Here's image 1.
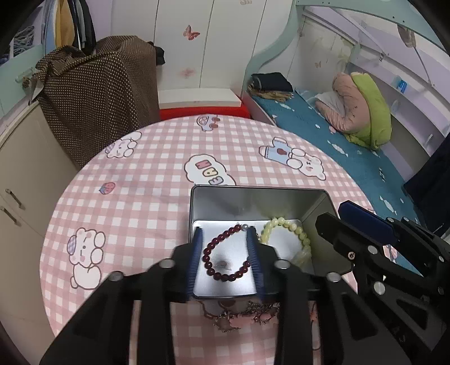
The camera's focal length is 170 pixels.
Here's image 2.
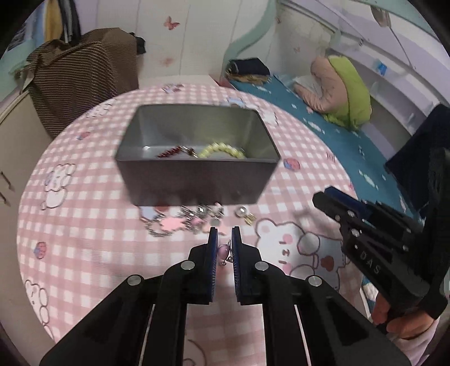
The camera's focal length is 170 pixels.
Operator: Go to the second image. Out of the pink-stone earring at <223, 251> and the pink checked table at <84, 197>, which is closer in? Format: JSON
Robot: {"value": "pink-stone earring"}
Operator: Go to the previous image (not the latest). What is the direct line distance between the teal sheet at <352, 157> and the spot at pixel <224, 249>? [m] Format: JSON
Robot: {"value_m": 1.156}
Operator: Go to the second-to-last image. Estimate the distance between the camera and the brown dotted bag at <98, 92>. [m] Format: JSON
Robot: {"value_m": 0.465}
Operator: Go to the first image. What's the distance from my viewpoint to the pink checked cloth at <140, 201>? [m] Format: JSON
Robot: {"value_m": 0.208}
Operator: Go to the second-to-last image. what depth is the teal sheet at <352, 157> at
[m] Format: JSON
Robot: {"value_m": 0.924}
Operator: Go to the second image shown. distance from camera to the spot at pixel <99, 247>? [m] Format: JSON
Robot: {"value_m": 0.133}
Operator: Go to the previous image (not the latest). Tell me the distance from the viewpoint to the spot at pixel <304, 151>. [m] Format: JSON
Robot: {"value_m": 0.330}
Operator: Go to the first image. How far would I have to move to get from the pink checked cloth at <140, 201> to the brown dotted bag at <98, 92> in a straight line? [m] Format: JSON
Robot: {"value_m": 0.606}
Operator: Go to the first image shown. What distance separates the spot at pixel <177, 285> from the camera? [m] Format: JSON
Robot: {"value_m": 0.066}
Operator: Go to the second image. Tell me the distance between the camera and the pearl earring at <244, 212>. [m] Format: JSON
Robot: {"value_m": 0.183}
